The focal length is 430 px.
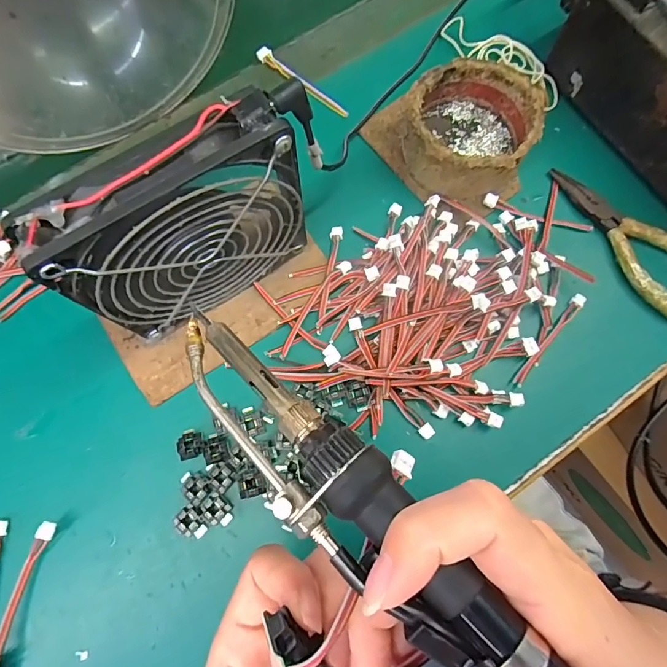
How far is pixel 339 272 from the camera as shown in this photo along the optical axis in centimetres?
28.0

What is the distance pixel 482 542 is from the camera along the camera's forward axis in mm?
106

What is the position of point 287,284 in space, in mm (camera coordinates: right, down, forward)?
(-31, -33, 287)

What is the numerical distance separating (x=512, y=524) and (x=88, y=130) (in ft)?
1.106

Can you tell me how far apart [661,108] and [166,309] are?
32.1 cm

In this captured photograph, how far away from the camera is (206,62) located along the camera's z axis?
0.299 metres

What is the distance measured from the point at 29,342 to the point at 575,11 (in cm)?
41.4

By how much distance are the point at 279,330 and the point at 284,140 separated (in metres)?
0.129

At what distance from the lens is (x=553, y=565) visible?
0.112 meters

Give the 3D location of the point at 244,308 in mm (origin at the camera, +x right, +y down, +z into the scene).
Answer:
(-58, -16, 284)

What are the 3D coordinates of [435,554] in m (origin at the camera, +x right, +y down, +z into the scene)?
(0.025, 0.053, 0.105)

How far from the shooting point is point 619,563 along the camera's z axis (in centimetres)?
86.4

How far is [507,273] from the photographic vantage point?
0.271 meters

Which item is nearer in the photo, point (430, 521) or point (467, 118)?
point (430, 521)

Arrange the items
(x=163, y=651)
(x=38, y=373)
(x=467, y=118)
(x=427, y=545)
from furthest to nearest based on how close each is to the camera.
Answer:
(x=467, y=118) > (x=38, y=373) > (x=163, y=651) > (x=427, y=545)

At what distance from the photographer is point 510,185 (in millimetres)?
303

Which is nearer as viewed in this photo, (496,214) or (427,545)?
(427,545)

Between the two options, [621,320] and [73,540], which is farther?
[621,320]

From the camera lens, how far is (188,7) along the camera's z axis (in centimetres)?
26.7

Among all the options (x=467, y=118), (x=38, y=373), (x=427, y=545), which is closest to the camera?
(x=427, y=545)

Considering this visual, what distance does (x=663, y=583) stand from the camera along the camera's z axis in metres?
0.814

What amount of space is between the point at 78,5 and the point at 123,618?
37.6cm

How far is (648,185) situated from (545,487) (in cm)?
28.6
